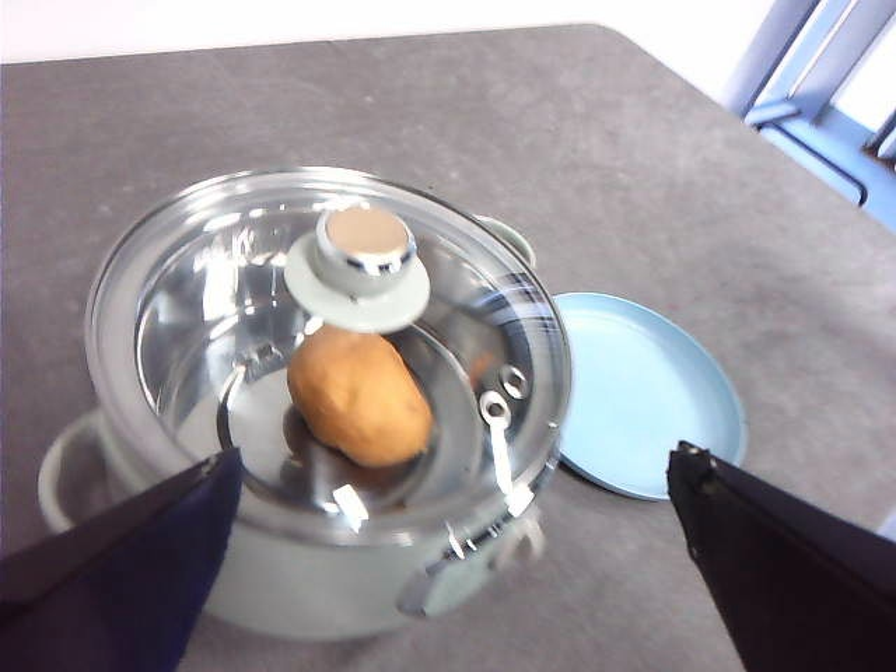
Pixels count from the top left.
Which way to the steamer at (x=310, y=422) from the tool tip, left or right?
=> Left.
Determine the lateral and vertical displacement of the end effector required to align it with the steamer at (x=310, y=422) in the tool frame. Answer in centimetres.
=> Left by 8.7 cm, down by 10.5 cm.
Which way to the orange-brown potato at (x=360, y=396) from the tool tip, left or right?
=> Left.
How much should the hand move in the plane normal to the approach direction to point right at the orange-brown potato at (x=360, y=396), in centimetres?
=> Left by 5.4 cm, down by 8.1 cm.
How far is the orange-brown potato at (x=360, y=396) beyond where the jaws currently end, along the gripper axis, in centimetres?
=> 20.0 cm.
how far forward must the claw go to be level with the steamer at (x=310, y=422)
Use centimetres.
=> 21.5 cm.
